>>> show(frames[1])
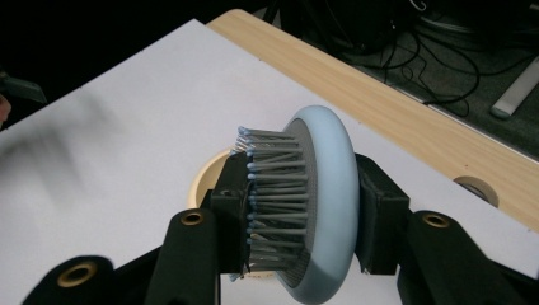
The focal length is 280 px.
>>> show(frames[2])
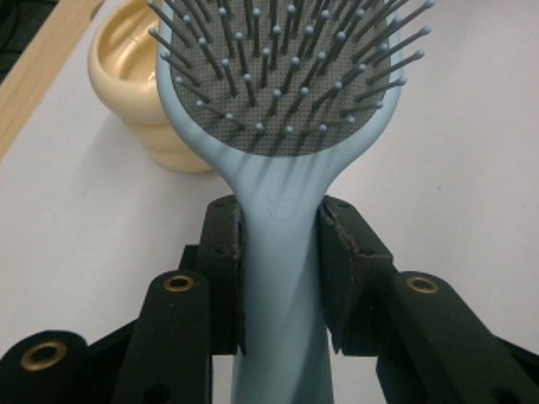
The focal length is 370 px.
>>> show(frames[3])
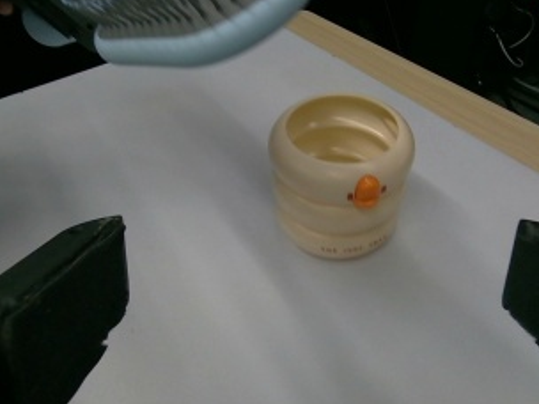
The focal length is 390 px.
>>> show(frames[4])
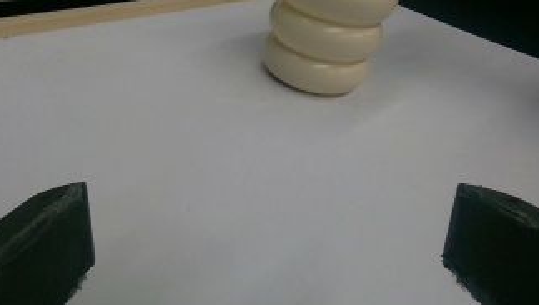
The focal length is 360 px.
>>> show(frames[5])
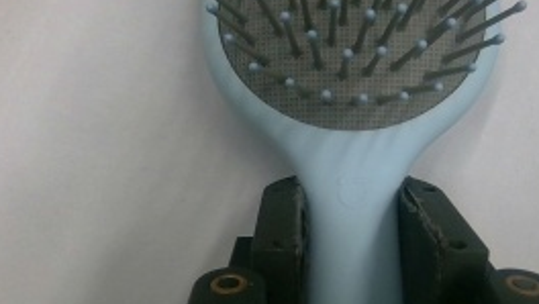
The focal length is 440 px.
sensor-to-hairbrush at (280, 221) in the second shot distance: 3.4 in.
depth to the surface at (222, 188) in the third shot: 14.7 in.
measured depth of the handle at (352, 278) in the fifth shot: 3.0 in.
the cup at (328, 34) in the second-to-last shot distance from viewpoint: 12.0 in.
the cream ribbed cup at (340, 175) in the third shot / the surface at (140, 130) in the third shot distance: 11.5 in.
